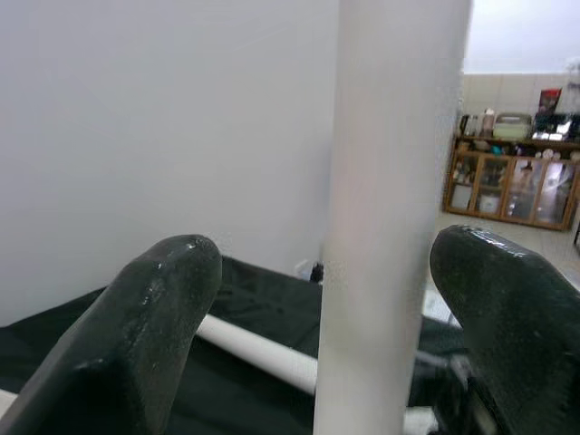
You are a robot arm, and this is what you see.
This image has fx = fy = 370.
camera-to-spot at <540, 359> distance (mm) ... 62
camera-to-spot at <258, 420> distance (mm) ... 343
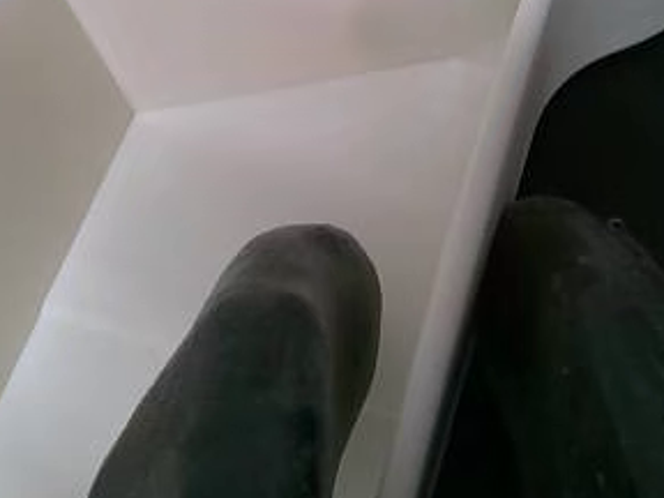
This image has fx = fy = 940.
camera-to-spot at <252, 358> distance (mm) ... 68
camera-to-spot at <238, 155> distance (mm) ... 137
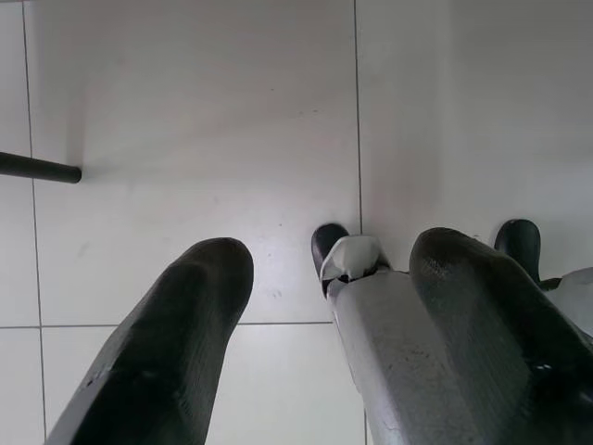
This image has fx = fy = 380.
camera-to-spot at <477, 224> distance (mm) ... 620
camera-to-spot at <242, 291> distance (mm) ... 94
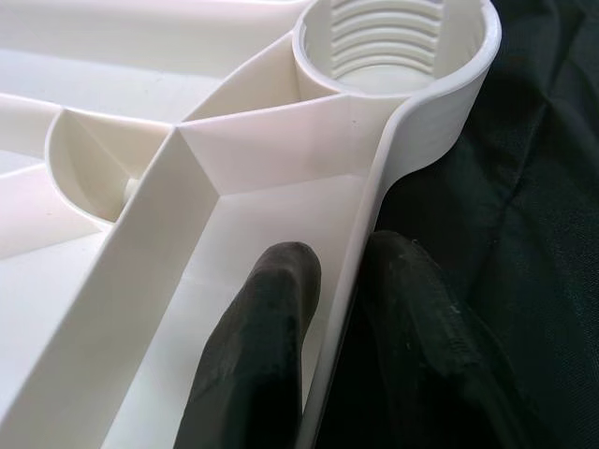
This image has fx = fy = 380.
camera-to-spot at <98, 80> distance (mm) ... 187
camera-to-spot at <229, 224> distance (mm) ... 133
